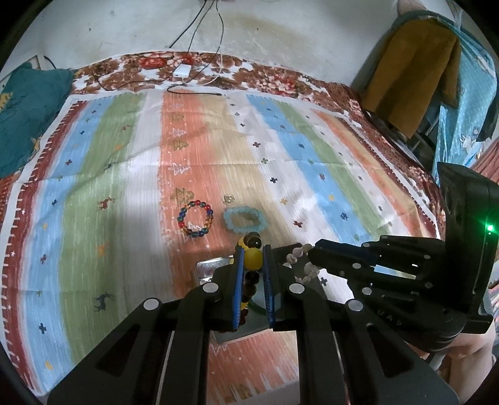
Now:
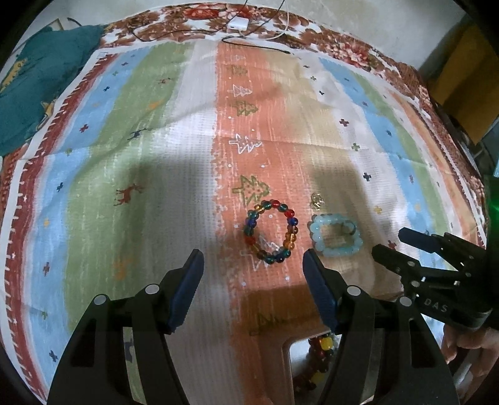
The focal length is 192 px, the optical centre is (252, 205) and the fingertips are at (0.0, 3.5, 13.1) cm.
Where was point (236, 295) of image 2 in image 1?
[173, 257]
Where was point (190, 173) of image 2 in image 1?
[144, 189]
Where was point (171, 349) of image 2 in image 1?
[132, 297]
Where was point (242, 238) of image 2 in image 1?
[177, 224]
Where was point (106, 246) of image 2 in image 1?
[91, 237]
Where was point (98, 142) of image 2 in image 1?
[82, 172]
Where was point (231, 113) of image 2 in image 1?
[170, 149]
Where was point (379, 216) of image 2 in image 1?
[285, 205]
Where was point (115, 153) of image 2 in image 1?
[96, 178]
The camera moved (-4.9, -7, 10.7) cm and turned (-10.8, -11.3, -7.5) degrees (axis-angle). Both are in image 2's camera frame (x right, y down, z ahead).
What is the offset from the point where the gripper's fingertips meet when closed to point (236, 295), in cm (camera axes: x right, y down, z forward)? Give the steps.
Same point in image 1: (173, 257)
Lens distortion: small
Corrected for the turn = (173, 257) rotated by (10.8, 11.3, 7.5) degrees = (213, 210)
Shift in y = 210 − 295 = -85 px
Pixels from centre = 210 − 205 = 5 px
Depth = (focal length × move down − pixels from centre × move ahead) ÷ shift = (192 × (-7) − 5 × 10.7) ÷ (-85) = (-1344 − 53.5) ÷ (-85) = -1397.5 ÷ (-85) = 16.4 cm
Right of the camera ≈ -1.6 cm
Down from the camera ≈ 8.3 cm
Offset = (right, down, depth) − fingertips = (-1.6, 8.3, 16.4) − (0.0, 3.5, 13.1) = (-1.6, 4.8, 3.3) cm
If I closed now, would that point be between the fingertips? no
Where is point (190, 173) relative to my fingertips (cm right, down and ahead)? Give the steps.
Same point in image 1: (144, 189)
Lens distortion: too large to triangulate
Depth ≈ 20.6 cm
Right of the camera ≈ -7.0 cm
Down from the camera ≈ -3.6 cm
Offset = (right, down, depth) − fingertips = (-7.0, -3.6, 20.6) − (0.0, 3.5, 13.1) = (-7.0, -7.1, 7.5) cm
If I closed now, would that point be between the fingertips? no
